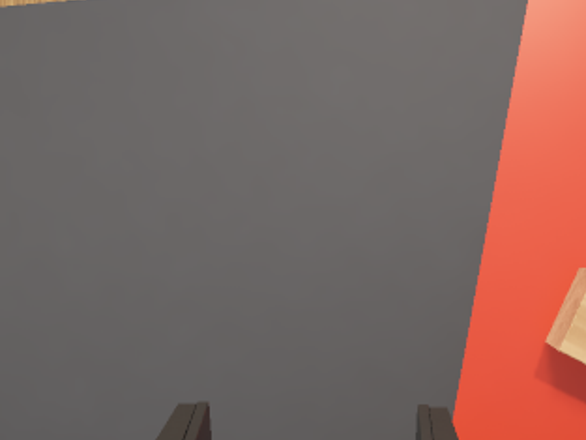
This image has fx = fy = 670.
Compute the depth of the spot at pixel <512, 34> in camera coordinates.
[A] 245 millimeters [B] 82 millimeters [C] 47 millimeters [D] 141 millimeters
[A]
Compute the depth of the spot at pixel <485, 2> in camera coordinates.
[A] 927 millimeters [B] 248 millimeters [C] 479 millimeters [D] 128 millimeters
[B]
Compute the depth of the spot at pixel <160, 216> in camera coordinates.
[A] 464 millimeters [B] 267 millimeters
[B]
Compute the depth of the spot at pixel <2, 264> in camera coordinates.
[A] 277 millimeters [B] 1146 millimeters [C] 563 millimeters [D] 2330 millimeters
[A]
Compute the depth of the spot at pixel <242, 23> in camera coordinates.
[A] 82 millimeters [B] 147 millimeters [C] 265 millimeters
[C]
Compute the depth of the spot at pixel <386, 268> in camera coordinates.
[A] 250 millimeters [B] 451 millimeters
[A]
